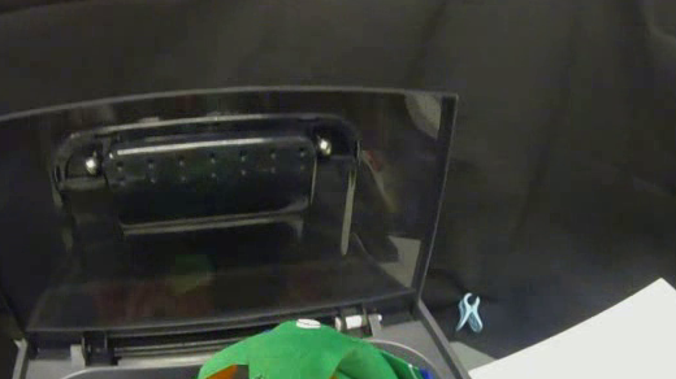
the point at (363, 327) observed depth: 40 centimetres
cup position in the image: not in this picture
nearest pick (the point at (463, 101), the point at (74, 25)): the point at (74, 25)
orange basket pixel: not visible
